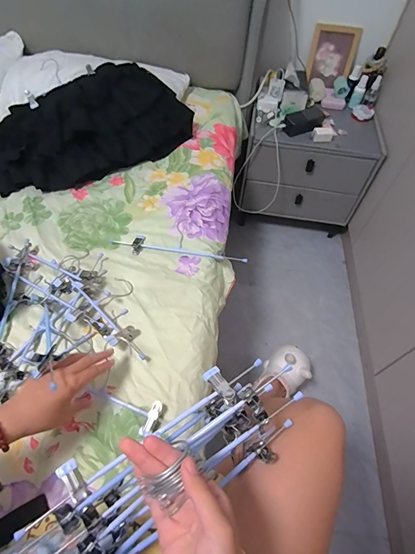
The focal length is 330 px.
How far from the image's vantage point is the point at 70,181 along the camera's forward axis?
818 millimetres

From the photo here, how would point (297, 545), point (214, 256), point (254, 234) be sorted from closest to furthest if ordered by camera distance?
point (297, 545)
point (214, 256)
point (254, 234)

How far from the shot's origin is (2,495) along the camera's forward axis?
0.46m

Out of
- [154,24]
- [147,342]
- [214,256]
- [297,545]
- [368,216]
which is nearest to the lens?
[297,545]

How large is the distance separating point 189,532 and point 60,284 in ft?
1.64

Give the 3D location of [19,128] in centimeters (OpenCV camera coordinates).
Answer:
(-49.1, -38.8, 85.9)

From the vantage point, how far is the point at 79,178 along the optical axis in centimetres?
81.8

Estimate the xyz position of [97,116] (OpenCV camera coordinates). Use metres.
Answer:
(-0.273, -0.397, 0.818)

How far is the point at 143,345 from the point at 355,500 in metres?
0.74

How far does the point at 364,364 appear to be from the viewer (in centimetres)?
102.6

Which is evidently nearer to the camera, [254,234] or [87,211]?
[87,211]

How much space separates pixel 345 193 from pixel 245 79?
49.3cm

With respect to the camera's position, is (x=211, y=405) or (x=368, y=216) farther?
(x=368, y=216)

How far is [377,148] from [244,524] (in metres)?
1.07

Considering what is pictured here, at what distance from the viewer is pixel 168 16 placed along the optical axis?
36.98 inches

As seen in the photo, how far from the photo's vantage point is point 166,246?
0.72 m

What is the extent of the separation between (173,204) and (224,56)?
1.847 feet

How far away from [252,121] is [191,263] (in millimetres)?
653

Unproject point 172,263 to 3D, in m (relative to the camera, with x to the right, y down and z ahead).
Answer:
(-0.074, -0.029, 0.697)

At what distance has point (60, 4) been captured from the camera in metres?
0.93

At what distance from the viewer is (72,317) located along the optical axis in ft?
2.01

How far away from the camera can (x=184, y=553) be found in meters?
0.26
